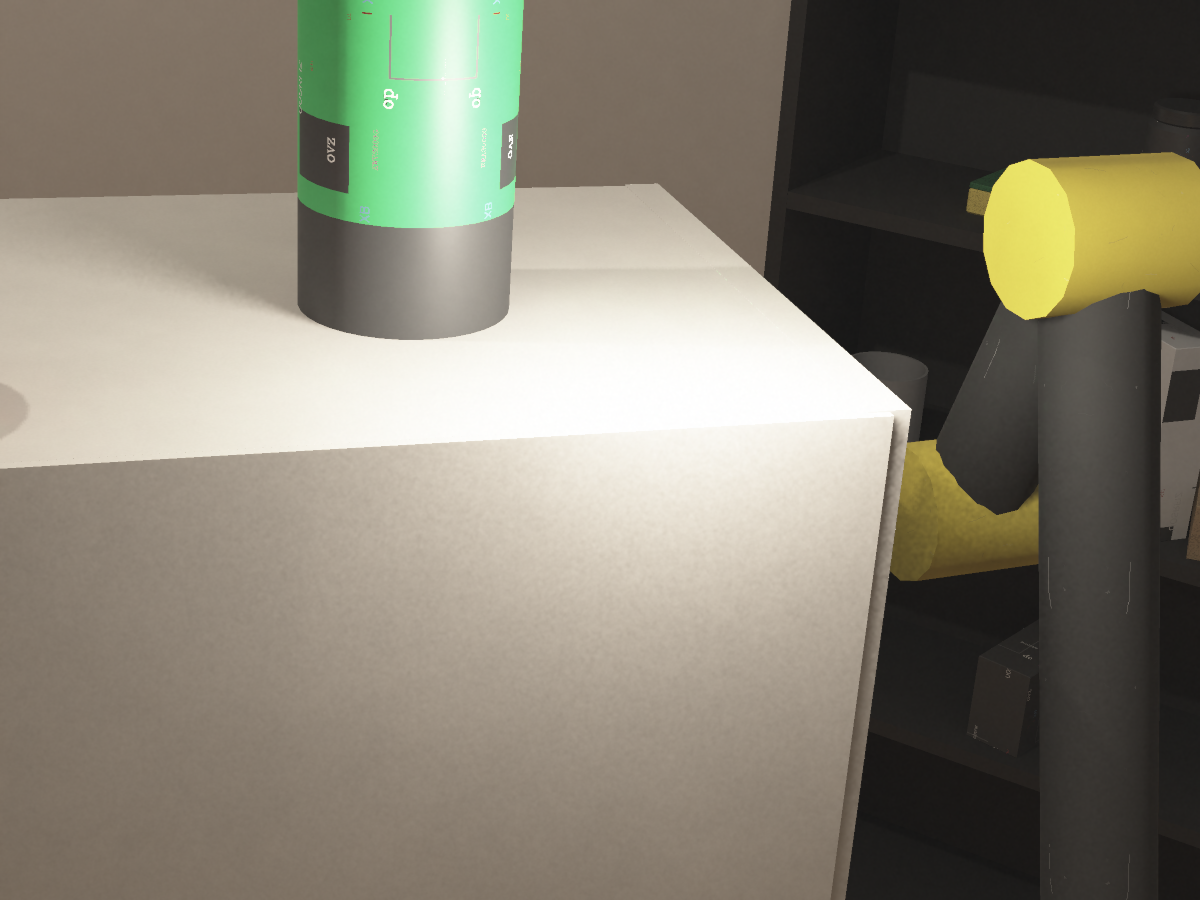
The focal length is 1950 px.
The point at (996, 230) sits 0.75 m from the camera.
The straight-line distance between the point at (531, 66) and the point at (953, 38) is 1.46 m.
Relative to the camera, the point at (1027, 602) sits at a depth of 2.31 m.
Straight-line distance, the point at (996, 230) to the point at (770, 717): 0.22 m.
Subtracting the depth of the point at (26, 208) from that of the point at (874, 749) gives 1.70 m.
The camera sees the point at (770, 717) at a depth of 0.67 m.
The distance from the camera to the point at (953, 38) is 2.14 m.
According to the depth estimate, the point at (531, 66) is 3.49 m from the camera.
